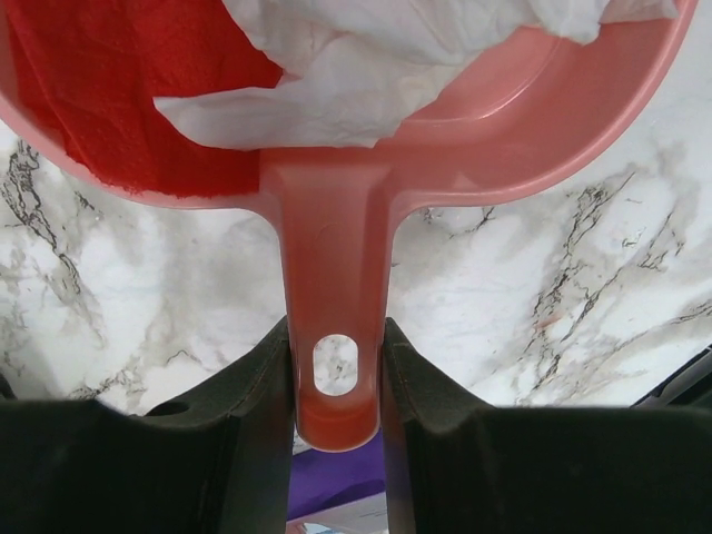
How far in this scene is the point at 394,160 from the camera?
0.345 feet

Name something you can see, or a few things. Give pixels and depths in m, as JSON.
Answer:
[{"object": "dustpan handle", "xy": [334, 256], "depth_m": 0.104}]

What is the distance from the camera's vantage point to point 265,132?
8.7cm

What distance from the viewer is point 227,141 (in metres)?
0.09

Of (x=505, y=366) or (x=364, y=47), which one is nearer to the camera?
(x=364, y=47)

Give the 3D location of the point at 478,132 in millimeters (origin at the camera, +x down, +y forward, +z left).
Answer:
(-37, 115, -32)

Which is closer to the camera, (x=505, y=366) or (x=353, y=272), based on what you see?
(x=353, y=272)

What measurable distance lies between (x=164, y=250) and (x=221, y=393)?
10.2 centimetres

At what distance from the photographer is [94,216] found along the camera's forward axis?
155 millimetres

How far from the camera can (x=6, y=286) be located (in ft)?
0.58

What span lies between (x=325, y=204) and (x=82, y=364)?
7.06 inches

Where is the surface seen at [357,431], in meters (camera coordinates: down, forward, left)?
(0.047, 0.128, 0.000)

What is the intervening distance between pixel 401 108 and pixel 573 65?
0.168 ft

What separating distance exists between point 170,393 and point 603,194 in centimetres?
22.1

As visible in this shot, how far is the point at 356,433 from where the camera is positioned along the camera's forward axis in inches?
5.03

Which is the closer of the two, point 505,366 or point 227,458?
point 227,458

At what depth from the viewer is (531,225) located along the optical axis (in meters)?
0.16

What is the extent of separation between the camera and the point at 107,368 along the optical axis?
0.700 feet
